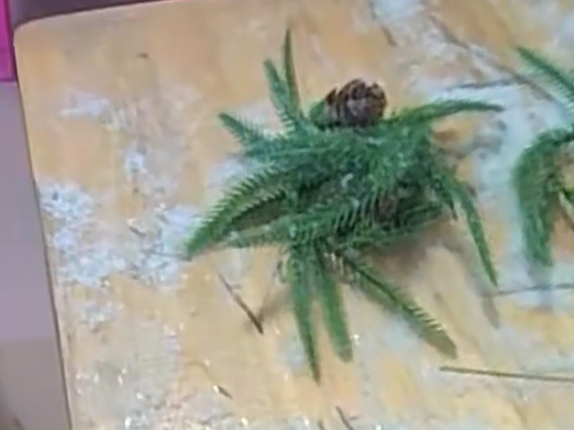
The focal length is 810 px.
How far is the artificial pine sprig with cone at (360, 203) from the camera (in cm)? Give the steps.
Edges: (286, 32), (452, 354)
Actual size ~ 15.6 cm
Apparent size = sqrt((452 - 286)**2 + (354 - 32)**2) = 362 px
Depth = focal length * actual size / apparent size = 810 * 15.6 / 362 = 34.9 cm
